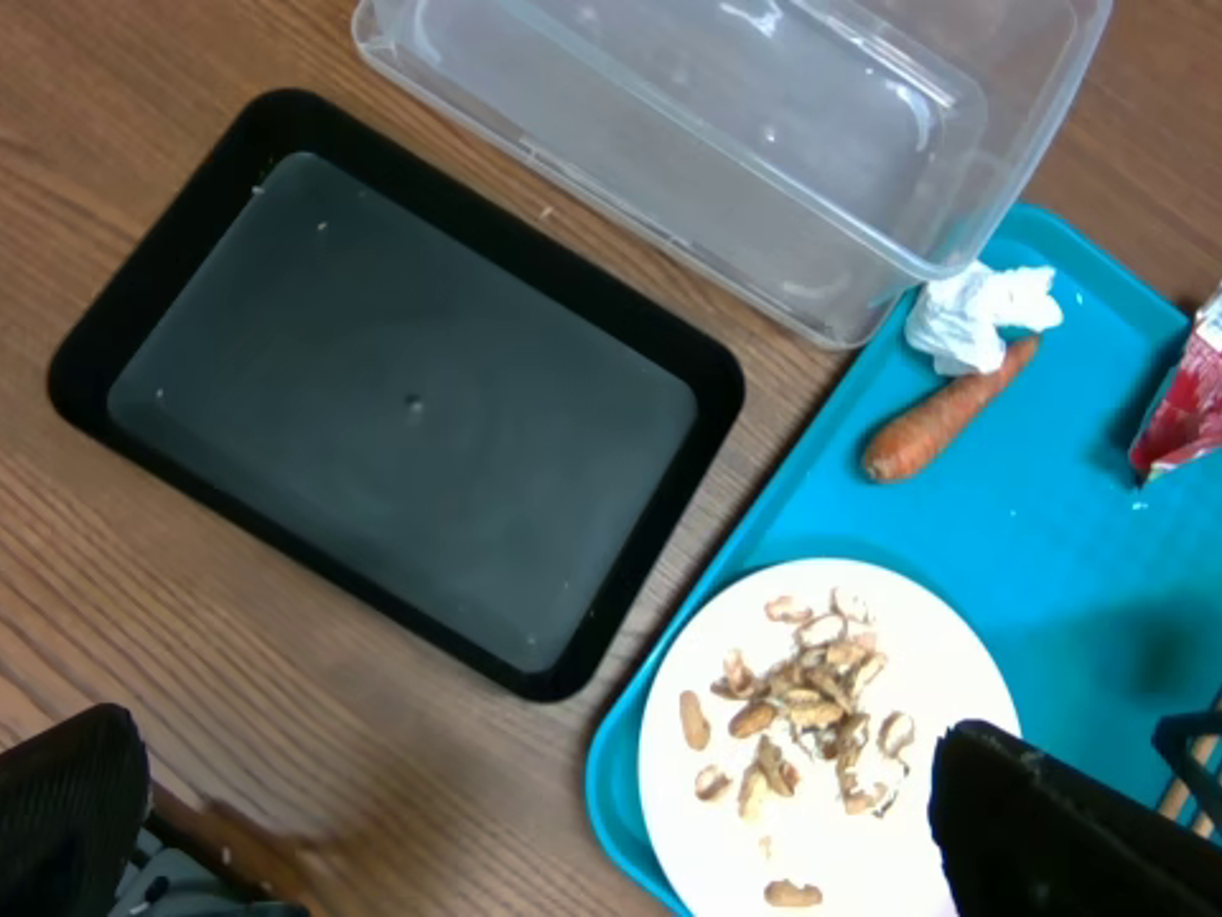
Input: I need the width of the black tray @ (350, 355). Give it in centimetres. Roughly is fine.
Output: 19 cm
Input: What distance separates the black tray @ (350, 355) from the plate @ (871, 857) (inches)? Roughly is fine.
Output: 13 in
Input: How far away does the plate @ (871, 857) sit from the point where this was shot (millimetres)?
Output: 383 mm
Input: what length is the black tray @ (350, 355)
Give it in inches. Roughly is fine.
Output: 11 in
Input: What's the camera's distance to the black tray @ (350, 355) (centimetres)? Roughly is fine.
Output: 40 cm
